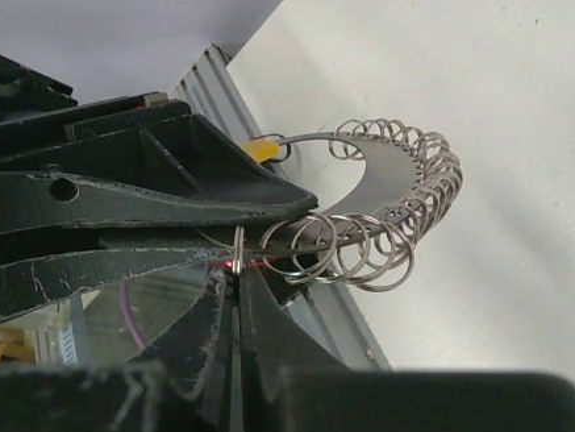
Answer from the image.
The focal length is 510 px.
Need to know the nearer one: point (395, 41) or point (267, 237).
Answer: point (267, 237)
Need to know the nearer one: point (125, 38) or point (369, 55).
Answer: point (369, 55)
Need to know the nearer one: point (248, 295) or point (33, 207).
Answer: point (248, 295)
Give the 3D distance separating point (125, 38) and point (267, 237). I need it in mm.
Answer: approx. 628 millimetres
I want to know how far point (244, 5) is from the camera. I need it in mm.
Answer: approx. 726 millimetres
